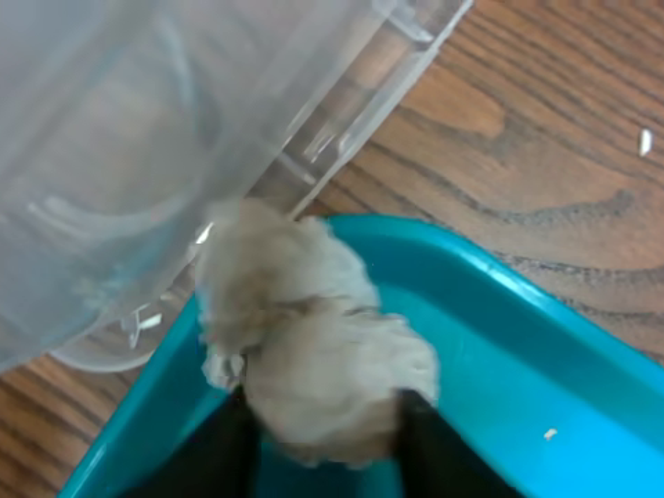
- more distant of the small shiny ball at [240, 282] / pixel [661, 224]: Not in frame
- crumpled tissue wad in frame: Yep
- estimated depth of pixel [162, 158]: 0.118 m
